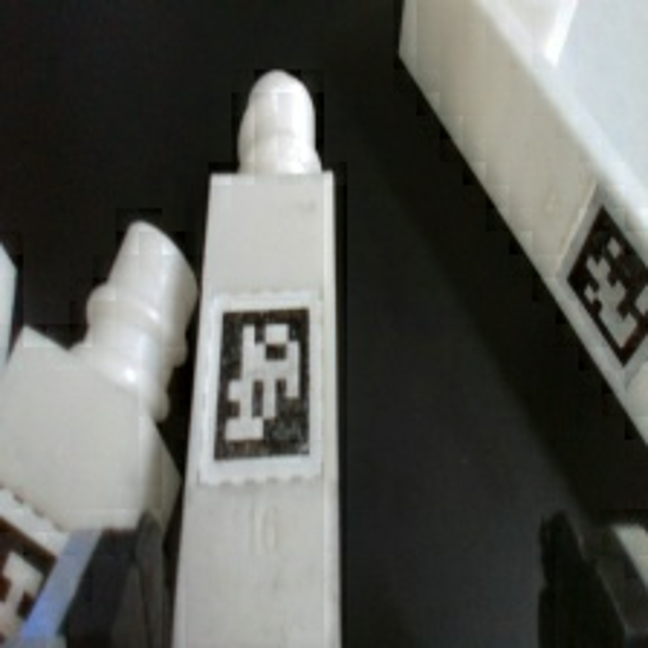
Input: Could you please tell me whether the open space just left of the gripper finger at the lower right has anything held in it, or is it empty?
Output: It looks empty
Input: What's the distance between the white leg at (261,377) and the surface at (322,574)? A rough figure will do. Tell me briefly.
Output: Looks like 3 cm.
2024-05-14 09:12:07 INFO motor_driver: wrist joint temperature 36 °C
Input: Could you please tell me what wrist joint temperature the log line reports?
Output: 36 °C
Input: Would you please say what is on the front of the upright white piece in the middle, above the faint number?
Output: A black-and-white patterned marker
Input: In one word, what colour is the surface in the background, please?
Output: Black
